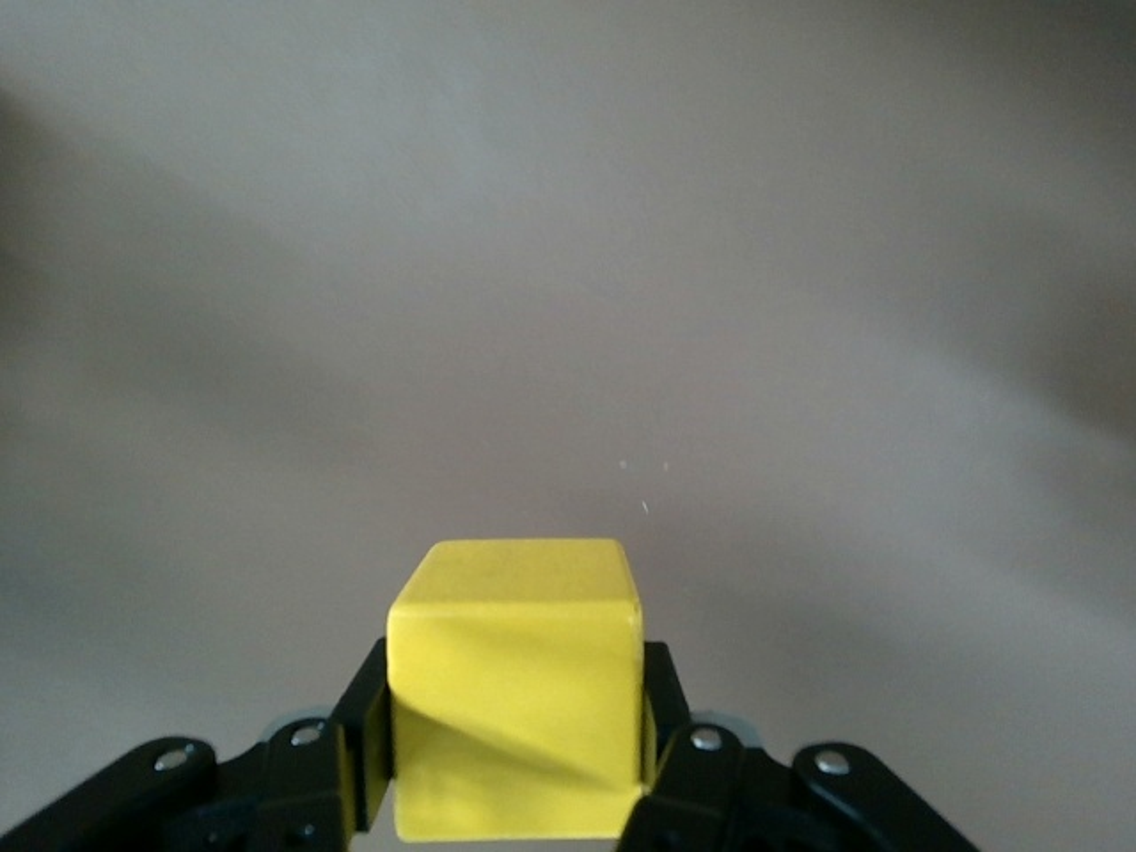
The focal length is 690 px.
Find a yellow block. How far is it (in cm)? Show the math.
Pixel: (515, 638)
Opposite edges: (393, 691), (642, 686)
Size in pixels = sqrt((642 - 393)^2 + (691 - 686)^2) = 249 px
Actual size ≈ 4.9 cm
Depth = focal length * actual size / size in pixels = 690 * 4.9 / 249 = 13.6 cm
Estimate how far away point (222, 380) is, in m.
0.45
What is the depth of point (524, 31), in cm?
39.9
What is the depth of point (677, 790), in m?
0.10
